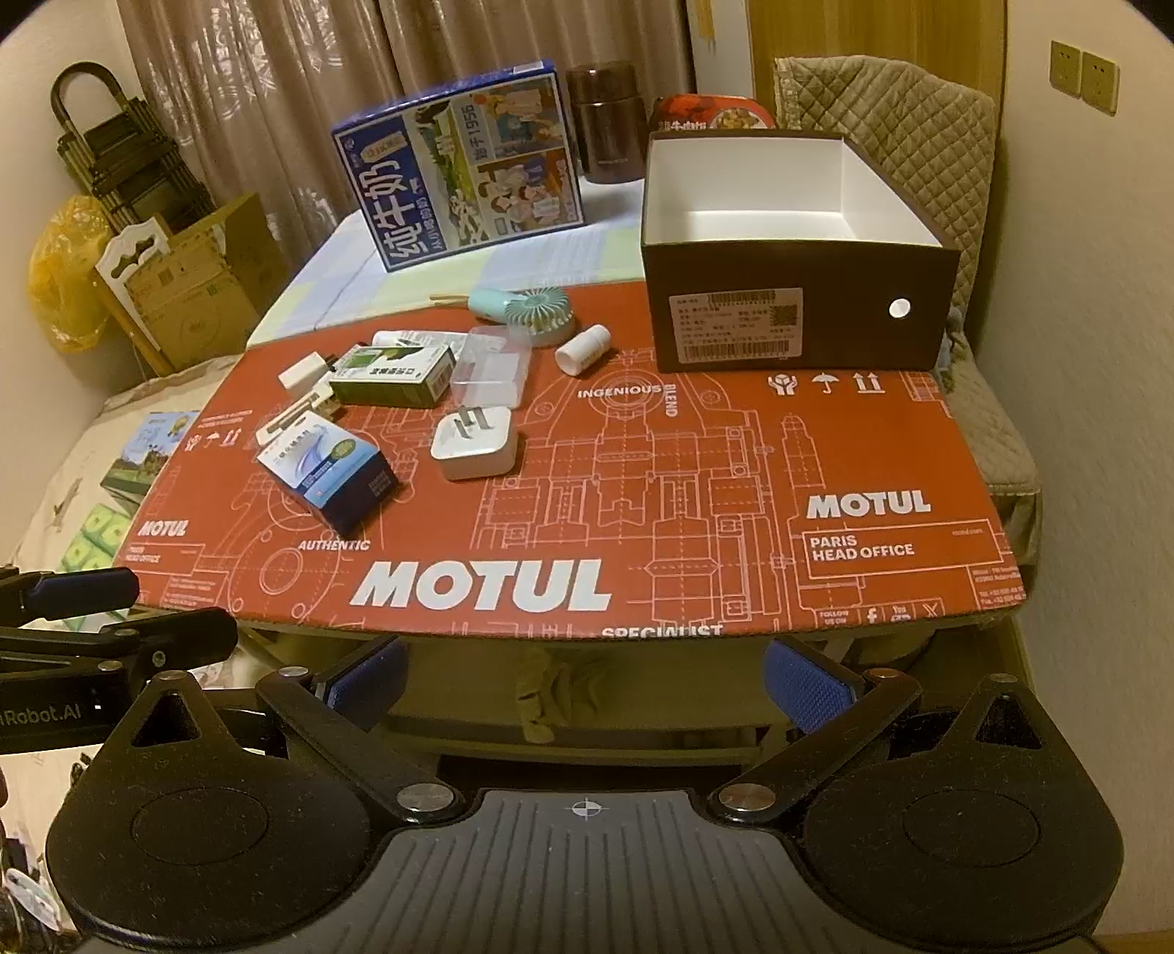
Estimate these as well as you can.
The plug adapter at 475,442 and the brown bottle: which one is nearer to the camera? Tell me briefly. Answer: The plug adapter, I think.
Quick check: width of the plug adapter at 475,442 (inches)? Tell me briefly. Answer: Best guess: 2.5 in.
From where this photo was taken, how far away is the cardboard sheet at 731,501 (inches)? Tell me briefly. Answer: 13.7 in, roughly.
